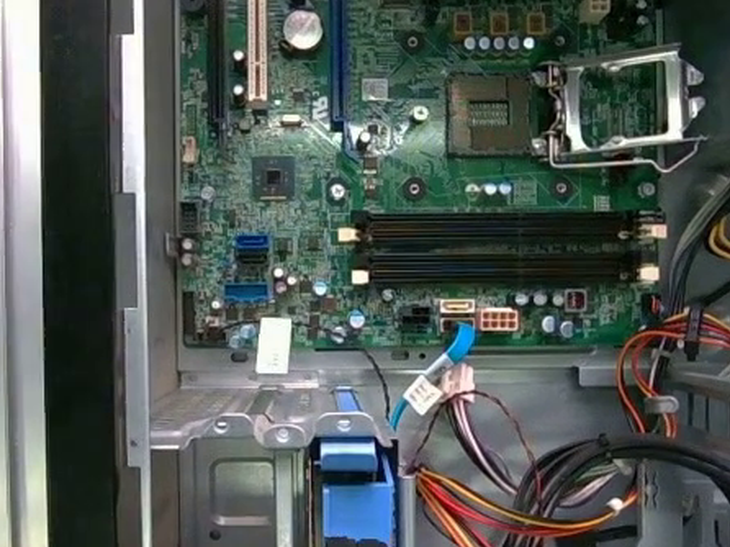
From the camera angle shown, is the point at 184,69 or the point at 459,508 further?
the point at 184,69

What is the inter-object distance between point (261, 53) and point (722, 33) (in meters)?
0.214

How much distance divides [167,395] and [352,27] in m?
0.209

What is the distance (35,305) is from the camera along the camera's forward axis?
0.336m

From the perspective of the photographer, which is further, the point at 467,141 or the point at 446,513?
the point at 467,141

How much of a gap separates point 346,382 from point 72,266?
0.629ft

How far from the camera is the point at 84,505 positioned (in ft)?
0.549

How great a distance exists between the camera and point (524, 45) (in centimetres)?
34.1

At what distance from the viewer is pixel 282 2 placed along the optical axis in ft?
1.103

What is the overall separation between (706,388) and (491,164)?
14.7 cm

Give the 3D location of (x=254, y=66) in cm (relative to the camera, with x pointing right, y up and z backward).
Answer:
(-5.5, 10.2, -32.4)

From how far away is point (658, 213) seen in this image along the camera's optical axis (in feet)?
1.106

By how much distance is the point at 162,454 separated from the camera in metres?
0.185

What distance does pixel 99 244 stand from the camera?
17.2cm

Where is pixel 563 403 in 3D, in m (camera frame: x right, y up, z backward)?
(0.106, -0.070, -0.351)

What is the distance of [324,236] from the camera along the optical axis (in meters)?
0.334

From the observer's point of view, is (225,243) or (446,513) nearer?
(446,513)
